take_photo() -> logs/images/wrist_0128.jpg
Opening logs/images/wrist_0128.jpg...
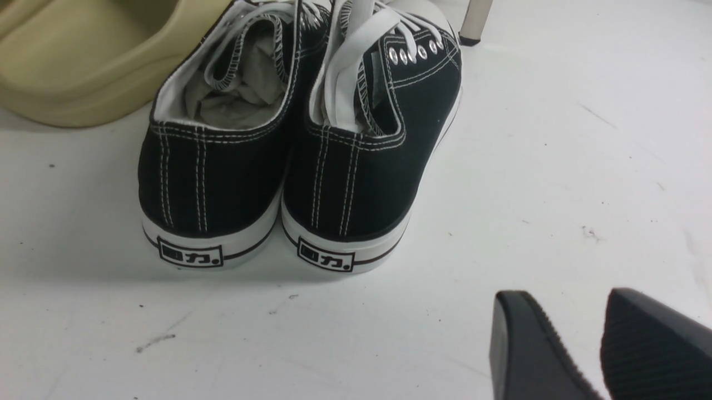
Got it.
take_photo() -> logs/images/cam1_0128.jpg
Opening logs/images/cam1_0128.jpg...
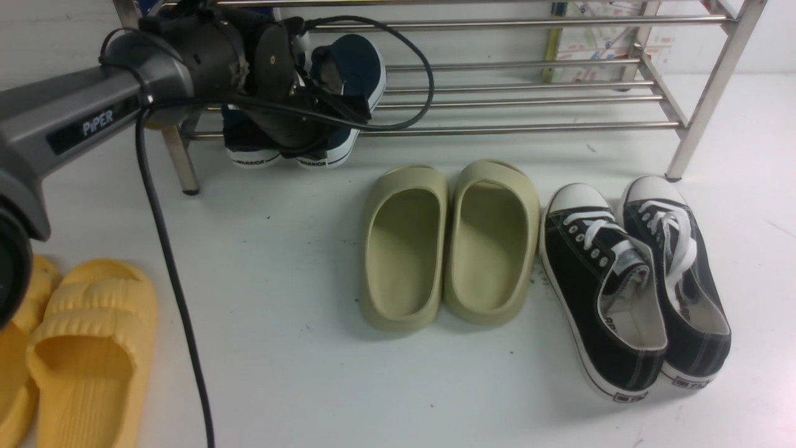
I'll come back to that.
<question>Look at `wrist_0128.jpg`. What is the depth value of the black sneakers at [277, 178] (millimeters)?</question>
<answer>249</answer>
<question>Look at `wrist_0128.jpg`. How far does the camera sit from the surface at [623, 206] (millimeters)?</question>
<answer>310</answer>
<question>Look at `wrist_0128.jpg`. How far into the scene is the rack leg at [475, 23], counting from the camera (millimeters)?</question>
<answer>437</answer>
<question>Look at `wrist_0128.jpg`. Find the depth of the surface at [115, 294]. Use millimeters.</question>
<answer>243</answer>
